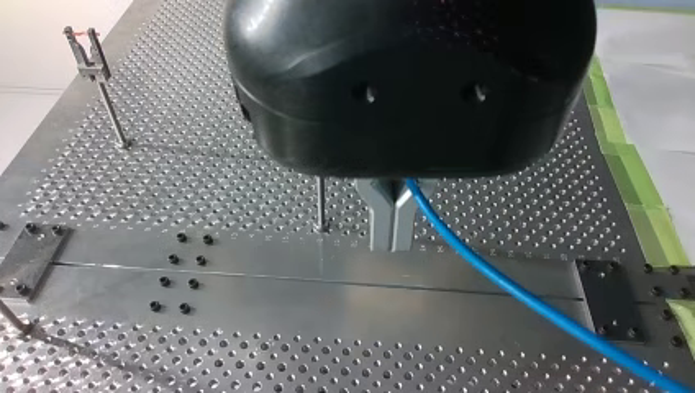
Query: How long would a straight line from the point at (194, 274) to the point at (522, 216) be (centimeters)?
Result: 39.1 cm.
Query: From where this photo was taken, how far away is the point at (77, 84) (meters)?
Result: 0.772 m.
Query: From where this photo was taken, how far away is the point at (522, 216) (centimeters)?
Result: 61.2 cm.
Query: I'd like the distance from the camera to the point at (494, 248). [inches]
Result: 22.7 in.
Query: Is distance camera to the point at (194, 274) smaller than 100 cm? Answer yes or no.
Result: Yes.
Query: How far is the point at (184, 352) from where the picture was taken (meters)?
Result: 0.482 m.
